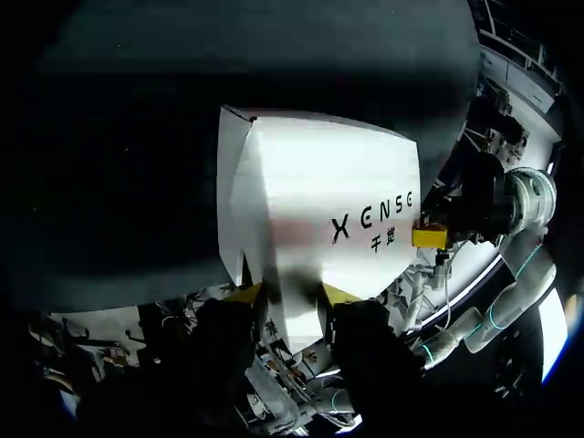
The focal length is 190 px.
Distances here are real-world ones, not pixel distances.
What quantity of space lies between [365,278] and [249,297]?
0.320 feet

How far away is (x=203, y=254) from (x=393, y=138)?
0.204 metres

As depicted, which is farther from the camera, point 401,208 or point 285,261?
point 401,208

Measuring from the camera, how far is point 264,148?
7.4 centimetres

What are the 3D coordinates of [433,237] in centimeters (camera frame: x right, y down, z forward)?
(14.1, 2.4, 15.6)

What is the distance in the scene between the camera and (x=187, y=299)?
3.053 feet

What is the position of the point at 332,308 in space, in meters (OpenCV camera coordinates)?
(0.018, 0.044, 0.081)

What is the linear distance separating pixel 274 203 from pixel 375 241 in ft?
0.325

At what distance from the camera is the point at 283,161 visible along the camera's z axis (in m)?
0.078

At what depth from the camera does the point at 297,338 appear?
0.118 m

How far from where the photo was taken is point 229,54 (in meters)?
0.077

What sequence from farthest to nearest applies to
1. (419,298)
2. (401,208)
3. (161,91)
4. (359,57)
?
(419,298) > (401,208) > (359,57) > (161,91)

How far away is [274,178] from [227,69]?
0.246 ft

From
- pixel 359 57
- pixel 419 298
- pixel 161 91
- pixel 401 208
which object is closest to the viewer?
pixel 161 91

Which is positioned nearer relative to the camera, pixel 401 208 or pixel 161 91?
pixel 161 91

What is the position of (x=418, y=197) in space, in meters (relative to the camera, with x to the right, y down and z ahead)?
(0.137, -0.018, 0.180)

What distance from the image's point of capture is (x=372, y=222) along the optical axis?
0.136 metres

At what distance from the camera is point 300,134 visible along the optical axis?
0.259 feet

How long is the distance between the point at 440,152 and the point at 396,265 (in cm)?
41.8

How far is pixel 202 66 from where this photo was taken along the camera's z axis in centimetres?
7.4

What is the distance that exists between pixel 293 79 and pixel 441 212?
229mm

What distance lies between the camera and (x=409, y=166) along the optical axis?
0.526 ft
